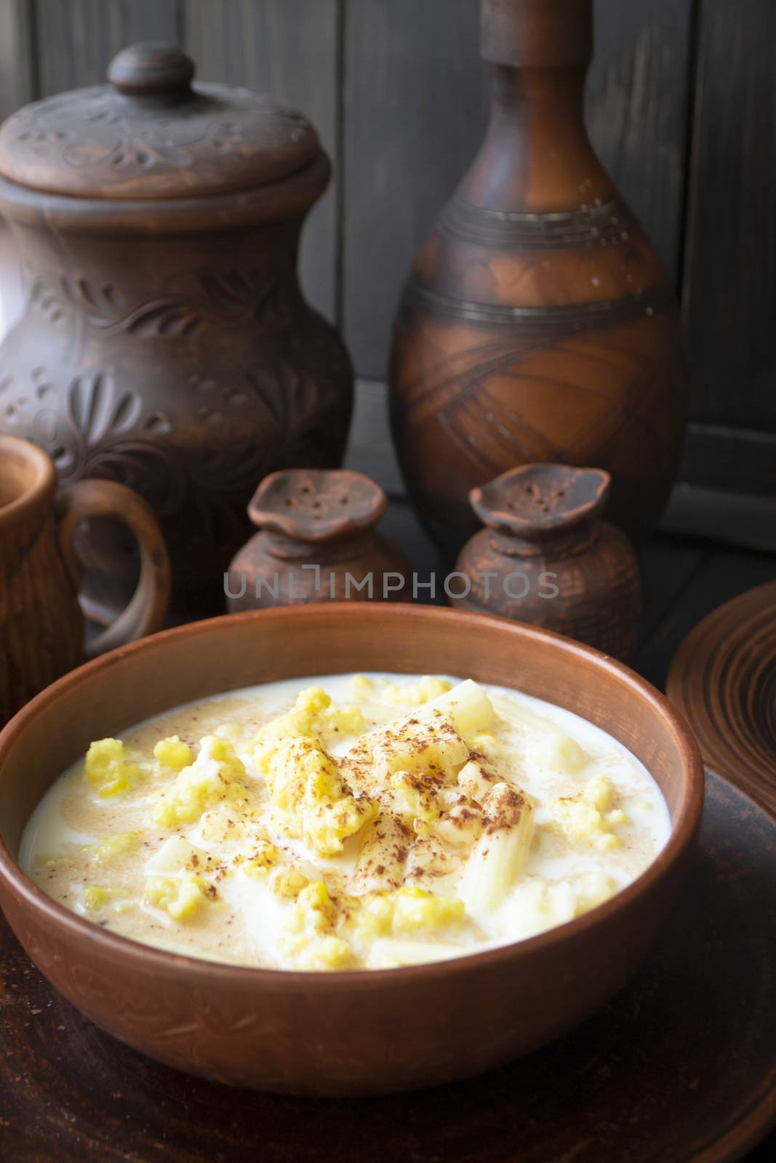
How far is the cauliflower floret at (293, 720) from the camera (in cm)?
70.8
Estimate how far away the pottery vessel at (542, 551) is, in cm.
80.2
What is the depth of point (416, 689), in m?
0.72
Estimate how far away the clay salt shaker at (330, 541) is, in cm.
80.7
